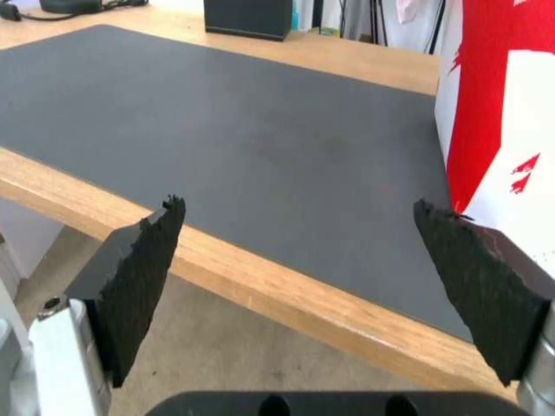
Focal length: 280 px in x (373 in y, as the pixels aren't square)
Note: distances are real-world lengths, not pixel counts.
Straight-line distance, the spot at pixel <338, 126> to the spot at pixel <147, 391>: 34.7 inches.
Measured from the camera, the closer of the spot at pixel <152, 300> and the spot at pixel <192, 332> is the spot at pixel <152, 300>.
The spot at pixel <237, 345> has a depth from the camera of 39.9 inches.
The estimated depth of the spot at pixel <17, 296> from the camera is 43.4 inches.
Between the spot at pixel <147, 391> and the spot at pixel <400, 222>, the one closer to the camera is the spot at pixel <400, 222>.
